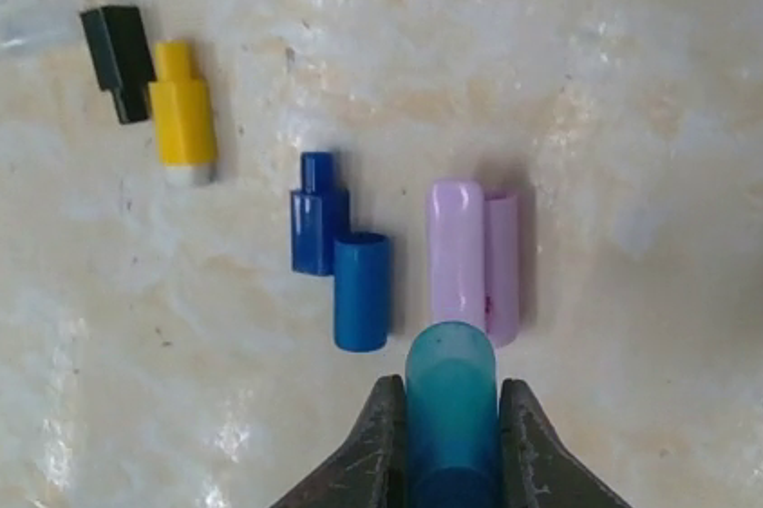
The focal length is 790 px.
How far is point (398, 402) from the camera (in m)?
0.128
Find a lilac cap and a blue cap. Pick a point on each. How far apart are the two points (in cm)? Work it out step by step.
Lilac cap: at (503, 219), depth ~ 19.1 cm
Blue cap: at (364, 250), depth ~ 20.9 cm
Offset across the image ~ 3.7 cm
Depth offset = 20.9 - 19.1 = 1.8 cm
Distance = sqrt(offset across the image**2 + depth offset**2) = sqrt(3.7**2 + 1.8**2) = 4.1 cm
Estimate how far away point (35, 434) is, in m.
0.306
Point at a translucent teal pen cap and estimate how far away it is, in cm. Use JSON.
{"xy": [449, 364], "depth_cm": 12.9}
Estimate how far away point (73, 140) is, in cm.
25.6
